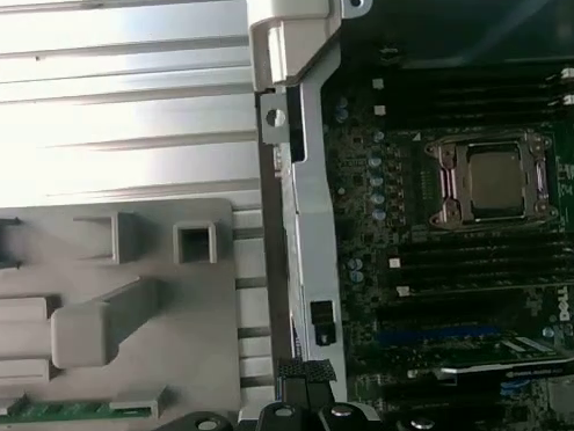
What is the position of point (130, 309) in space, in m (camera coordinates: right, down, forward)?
(-0.097, 0.059, 0.284)

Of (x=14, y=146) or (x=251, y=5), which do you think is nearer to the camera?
(x=251, y=5)

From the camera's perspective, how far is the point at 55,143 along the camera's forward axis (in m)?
0.365

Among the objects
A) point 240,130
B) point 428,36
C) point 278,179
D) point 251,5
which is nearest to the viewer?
point 251,5

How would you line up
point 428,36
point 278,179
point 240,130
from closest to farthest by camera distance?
point 428,36
point 278,179
point 240,130

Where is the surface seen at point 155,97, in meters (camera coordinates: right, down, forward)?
(-0.107, -0.096, 0.369)

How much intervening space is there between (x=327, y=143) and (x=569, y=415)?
11.17 inches

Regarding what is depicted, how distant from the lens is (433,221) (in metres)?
0.360

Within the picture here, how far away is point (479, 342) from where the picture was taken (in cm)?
33.2

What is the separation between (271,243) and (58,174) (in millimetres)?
182

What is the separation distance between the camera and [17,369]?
346mm

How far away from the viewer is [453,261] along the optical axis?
0.359 meters

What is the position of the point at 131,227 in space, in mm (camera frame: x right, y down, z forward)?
(-120, 9, 351)

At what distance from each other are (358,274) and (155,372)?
176mm

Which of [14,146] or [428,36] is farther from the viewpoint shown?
[14,146]

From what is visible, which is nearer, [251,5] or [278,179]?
[251,5]

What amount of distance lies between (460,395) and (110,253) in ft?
0.964

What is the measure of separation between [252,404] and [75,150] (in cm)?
25.0

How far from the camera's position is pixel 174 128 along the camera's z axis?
370 mm

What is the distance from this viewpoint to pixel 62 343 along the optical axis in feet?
0.731

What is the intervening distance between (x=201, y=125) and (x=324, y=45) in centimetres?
18.1

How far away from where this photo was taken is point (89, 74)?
0.367 metres

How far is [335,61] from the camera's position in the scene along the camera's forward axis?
22.4cm
